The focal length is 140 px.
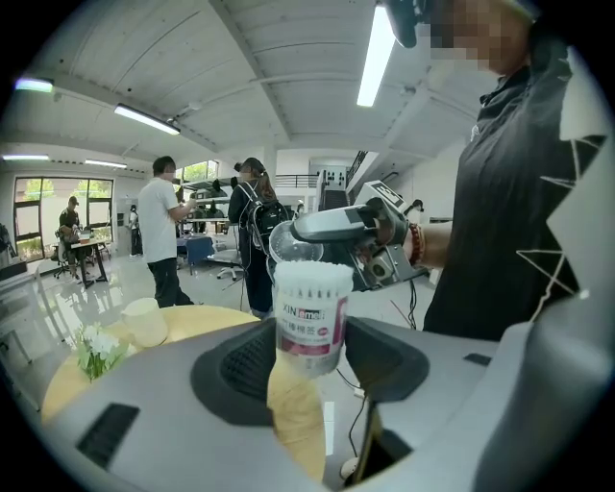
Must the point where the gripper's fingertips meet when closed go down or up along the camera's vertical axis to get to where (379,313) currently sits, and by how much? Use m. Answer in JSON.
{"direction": "down", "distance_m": 0.737}

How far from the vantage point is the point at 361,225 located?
0.14 m

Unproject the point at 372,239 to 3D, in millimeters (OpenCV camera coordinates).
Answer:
(81, -10, 172)

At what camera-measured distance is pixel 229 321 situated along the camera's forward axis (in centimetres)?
34.2

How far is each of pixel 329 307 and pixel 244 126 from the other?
137.63 inches

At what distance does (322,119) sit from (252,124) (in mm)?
1347

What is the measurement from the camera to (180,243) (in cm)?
211.5

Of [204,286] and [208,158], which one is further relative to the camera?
[208,158]

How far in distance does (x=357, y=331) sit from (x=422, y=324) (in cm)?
189.5

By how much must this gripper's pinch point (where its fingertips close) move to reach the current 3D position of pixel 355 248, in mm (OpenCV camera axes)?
(54, -53, 73)

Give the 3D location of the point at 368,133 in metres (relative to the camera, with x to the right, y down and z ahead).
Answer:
(1.211, -2.292, 2.317)

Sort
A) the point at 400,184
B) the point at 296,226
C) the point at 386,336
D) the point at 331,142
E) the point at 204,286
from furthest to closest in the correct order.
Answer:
the point at 400,184 > the point at 331,142 > the point at 204,286 > the point at 296,226 > the point at 386,336

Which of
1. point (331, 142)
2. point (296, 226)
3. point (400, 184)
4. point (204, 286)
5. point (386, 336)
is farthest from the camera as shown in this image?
point (400, 184)

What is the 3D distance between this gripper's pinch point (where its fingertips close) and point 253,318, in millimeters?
339

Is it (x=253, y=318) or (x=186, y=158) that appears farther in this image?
(x=186, y=158)

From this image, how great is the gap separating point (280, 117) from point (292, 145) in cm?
79.0

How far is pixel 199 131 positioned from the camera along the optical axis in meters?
2.09

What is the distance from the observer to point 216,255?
230.5 centimetres

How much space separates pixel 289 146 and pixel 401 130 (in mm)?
2158

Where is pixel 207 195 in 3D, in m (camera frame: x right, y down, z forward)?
(-2.172, -1.133, 2.664)

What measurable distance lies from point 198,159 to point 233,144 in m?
1.17

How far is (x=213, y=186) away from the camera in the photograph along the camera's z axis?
2.43m

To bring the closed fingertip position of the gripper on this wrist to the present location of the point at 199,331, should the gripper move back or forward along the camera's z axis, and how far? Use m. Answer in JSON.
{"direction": "forward", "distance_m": 0.174}

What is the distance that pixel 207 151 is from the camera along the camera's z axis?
273.6 centimetres

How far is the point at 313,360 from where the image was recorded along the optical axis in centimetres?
8.1

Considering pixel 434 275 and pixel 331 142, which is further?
pixel 331 142

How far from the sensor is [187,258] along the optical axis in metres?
2.06
